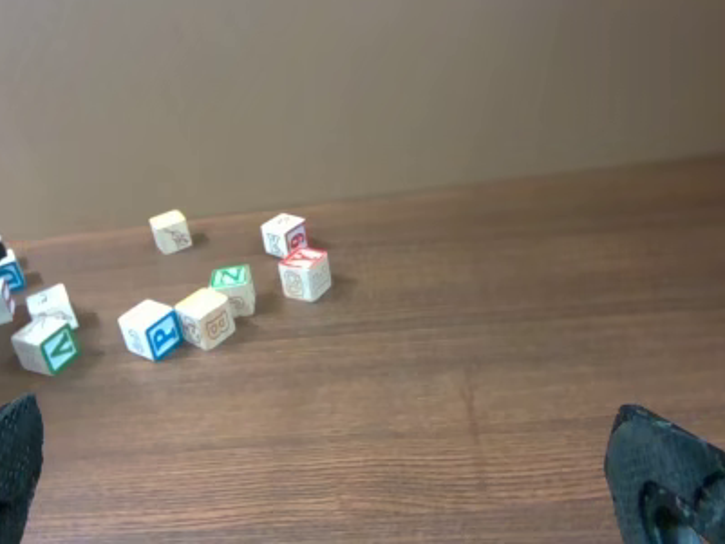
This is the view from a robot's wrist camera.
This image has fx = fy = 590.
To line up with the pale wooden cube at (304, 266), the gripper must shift left.
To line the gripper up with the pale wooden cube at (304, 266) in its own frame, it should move 19 mm left and 156 mm down.
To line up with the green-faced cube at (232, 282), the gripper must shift left.
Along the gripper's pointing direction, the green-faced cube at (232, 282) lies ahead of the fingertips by 320 mm.
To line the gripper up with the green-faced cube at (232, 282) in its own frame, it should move 74 mm left and 163 mm down.
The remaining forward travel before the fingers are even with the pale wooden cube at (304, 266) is 332 mm.
